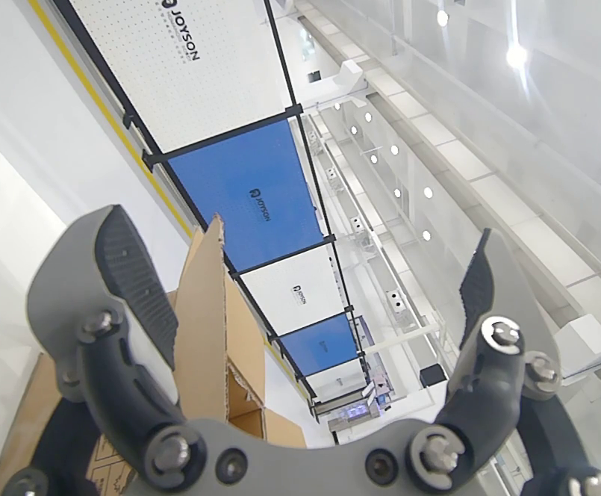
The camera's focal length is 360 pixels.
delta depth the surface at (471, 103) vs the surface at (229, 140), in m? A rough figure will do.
6.6 m.
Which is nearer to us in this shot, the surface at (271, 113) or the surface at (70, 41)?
The surface at (70, 41).
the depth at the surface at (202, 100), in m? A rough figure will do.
2.3 m.
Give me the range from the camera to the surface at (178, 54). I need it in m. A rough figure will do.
2.1 m.
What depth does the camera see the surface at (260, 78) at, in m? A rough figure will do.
2.3 m.
